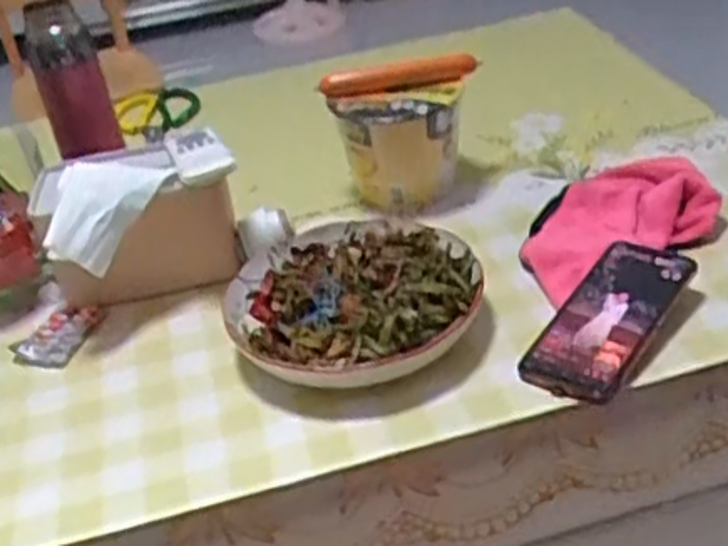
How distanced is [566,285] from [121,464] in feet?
1.304

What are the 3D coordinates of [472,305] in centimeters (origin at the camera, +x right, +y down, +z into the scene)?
(8.4, 2.5, 73.1)

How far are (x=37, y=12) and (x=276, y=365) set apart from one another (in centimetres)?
46.5

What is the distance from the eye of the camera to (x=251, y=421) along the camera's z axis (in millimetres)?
718

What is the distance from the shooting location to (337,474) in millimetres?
663

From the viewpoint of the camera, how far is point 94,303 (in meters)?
0.873

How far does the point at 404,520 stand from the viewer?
0.705m

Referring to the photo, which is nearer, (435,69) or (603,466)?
(603,466)

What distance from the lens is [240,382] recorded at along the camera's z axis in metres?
0.756

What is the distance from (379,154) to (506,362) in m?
0.289

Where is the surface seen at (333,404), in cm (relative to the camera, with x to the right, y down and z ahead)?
(-2.2, 9.8, 71.4)

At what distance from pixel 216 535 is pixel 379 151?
41.8cm

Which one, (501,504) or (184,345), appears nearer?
(501,504)

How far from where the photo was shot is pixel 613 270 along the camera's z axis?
30.70 inches

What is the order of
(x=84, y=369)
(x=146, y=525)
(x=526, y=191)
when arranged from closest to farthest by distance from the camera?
(x=146, y=525) → (x=84, y=369) → (x=526, y=191)

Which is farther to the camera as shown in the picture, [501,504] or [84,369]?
[84,369]

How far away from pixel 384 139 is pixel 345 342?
10.64 inches

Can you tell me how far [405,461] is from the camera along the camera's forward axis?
0.679 meters

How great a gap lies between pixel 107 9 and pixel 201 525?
172.3cm

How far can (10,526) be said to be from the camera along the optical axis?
66.1 cm

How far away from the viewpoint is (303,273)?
826 mm

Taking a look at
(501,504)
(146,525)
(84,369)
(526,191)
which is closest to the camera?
(146,525)

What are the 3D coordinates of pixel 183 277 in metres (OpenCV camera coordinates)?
(-0.165, 0.004, 0.877)
